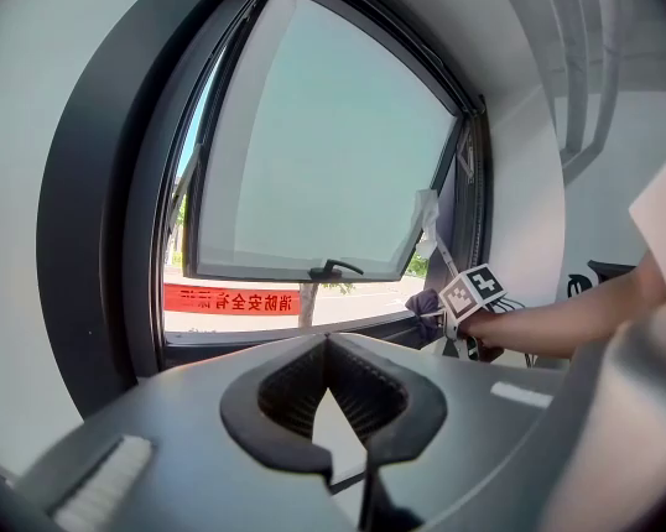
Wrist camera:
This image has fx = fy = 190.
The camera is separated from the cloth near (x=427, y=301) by 40.9 cm.
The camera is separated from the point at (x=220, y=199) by 37.6 cm.
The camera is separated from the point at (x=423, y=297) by 41.7 cm.
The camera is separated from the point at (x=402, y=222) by 70.6 cm.
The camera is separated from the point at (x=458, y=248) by 63.7 cm.
